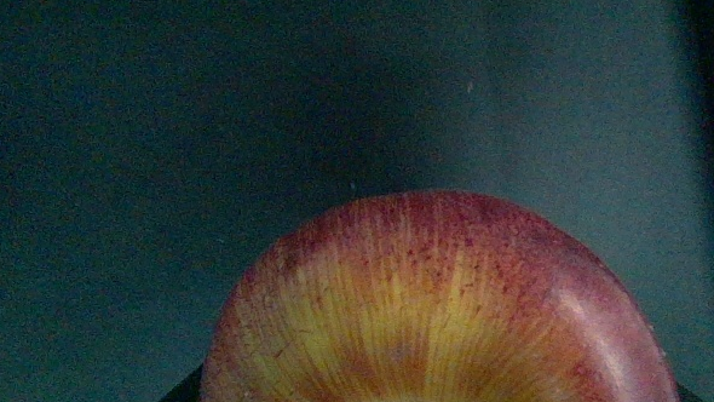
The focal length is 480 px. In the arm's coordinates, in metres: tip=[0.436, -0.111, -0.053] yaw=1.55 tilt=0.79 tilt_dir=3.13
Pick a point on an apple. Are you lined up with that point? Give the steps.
Apple: at (441, 373)
Going straight down, the gripper lands at: (424, 364)
Gap right in the picture ≈ -0.001 m
Gap up in the picture ≈ -0.003 m
Picture right, in the arm's axes = (cos(yaw), sin(yaw)) = (cos(1.55), sin(1.55)) = (0.021, 1.000)
Picture up, in the arm's axes = (-sin(yaw), cos(yaw)) = (-1.000, 0.021)
Move = gap right * picture right + gap up * picture up = -0.001 * (0.021, 1.000) + (-0.003) * (-1.000, 0.021) = (0.003, -0.001) m
Target = tip + move = (0.436, -0.111) + (0.003, -0.001) = (0.439, -0.112) m
Length of the move = sqrt(0.003^2 + (-0.001)^2) = 0.003 m
Lined up (within 0.02 m)? 0.003 < 0.02, so yes
